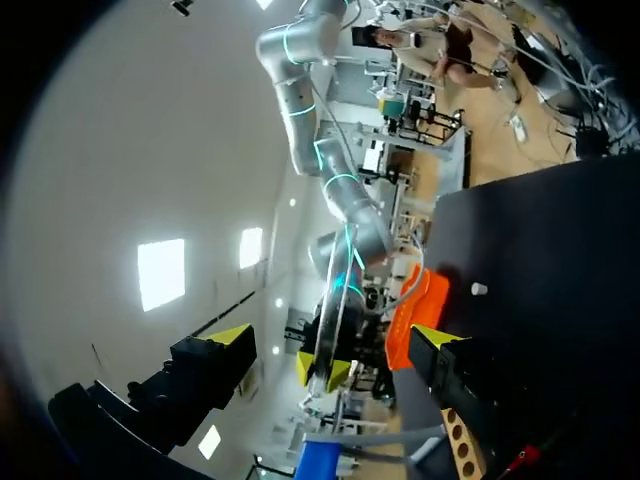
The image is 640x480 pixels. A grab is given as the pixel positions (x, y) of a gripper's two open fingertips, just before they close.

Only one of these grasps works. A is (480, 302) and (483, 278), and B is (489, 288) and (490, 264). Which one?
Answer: A

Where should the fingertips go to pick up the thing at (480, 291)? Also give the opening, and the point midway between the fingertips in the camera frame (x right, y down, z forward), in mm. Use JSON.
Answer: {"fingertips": [[481, 301], [485, 279]], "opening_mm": 41, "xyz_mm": [280, 73, 312]}

